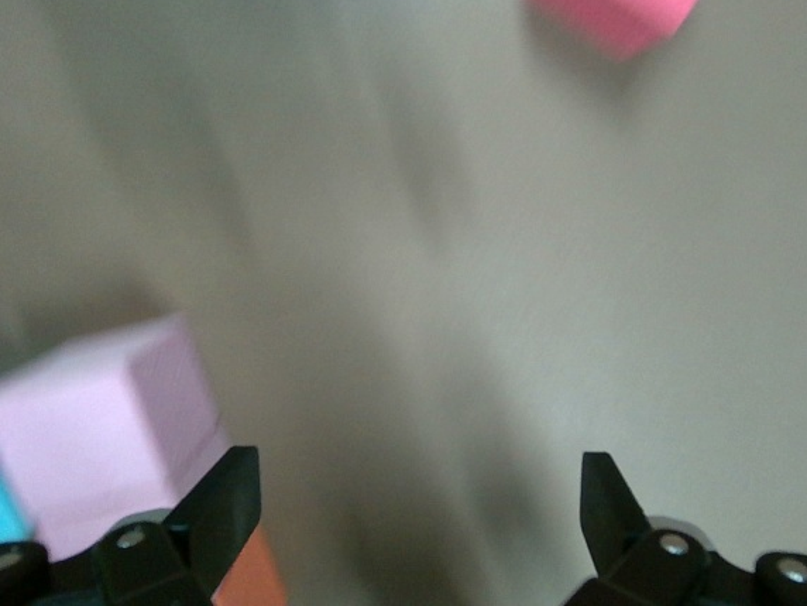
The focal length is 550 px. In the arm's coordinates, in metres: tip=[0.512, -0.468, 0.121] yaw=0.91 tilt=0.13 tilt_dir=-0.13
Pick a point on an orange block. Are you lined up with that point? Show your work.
Orange block: pixel (251, 584)
Spot straight below the gripper: (419, 342)
Error right in the image ~ -0.096 m
Error up in the image ~ -0.126 m
Image right, in the arm's axes = (cos(yaw), sin(yaw)) = (cos(0.91), sin(0.91)) = (0.614, 0.790)
Image up, in the arm's axes = (-sin(yaw), cos(yaw)) = (-0.790, 0.614)
Move = error right * image right + error up * image up = -0.096 * (0.614, 0.790) + (-0.126) * (-0.790, 0.614) = (0.041, -0.153) m
Target = tip + move = (0.512, -0.468) + (0.041, -0.153) = (0.553, -0.621) m
Distance to move = sqrt(0.041**2 + (-0.153)**2) = 0.158 m
Lined up (within 0.02 m)? 0.158 >= 0.02, so no
